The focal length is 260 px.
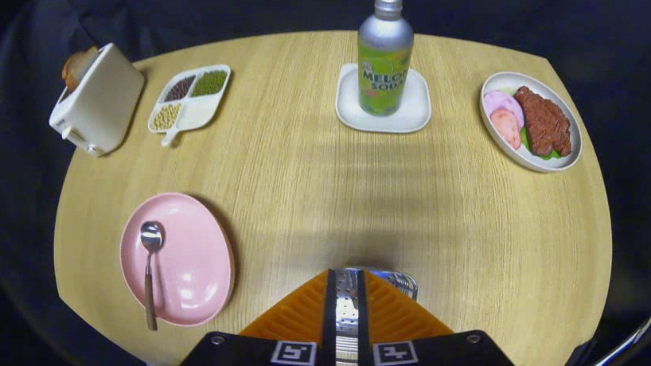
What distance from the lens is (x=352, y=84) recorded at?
0.38 metres

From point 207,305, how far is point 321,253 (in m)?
0.17

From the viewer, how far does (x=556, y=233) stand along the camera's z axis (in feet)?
0.82

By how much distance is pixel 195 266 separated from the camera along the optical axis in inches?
11.86

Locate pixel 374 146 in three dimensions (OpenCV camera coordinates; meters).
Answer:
(0.064, -0.054, 0.334)

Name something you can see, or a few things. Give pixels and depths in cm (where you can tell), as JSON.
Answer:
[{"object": "soda bottle", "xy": [384, 58], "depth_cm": 23.2}, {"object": "white square coaster", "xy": [417, 112], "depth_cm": 33.9}, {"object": "white toaster", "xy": [99, 100]}, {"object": "steel spoon", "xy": [150, 271], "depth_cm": 28.5}, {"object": "pink plate", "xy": [190, 263], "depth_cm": 30.3}, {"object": "metal cutlery holder", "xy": [401, 282]}]

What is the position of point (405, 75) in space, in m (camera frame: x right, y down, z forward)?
(0.092, -0.144, 0.272)

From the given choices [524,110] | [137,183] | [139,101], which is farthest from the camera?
[139,101]

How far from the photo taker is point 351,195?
1.039 ft

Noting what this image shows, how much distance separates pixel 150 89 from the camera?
1.500 feet

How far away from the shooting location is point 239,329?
275 mm

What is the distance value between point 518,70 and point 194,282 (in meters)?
0.67

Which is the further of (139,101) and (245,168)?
(139,101)

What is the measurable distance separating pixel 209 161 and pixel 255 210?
11.8cm

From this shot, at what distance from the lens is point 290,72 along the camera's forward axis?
1.341 ft

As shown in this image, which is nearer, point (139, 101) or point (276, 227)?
point (276, 227)

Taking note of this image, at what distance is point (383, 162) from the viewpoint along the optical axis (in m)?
0.33

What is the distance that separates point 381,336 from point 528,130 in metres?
0.38
